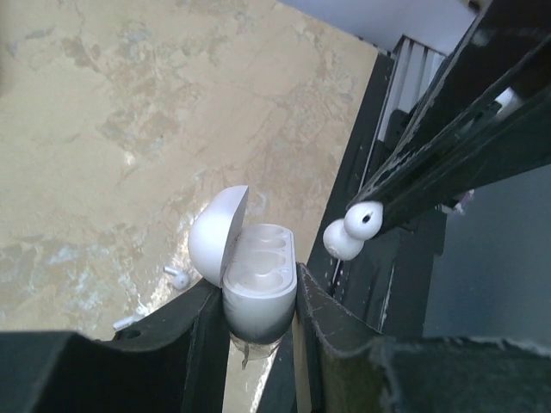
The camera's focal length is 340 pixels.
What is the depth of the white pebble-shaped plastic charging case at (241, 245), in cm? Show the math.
Real size ~ 4.9 cm
Edge pixels: (214, 198), (288, 328)
Size in pixels = sqrt((288 - 214)**2 + (328 - 198)**2) = 150 px
Depth = focal length * real size / size in pixels = 340 * 4.9 / 150 = 11.1 cm
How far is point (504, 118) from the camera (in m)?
0.087
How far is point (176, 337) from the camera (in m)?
0.063
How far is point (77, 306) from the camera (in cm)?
31.9
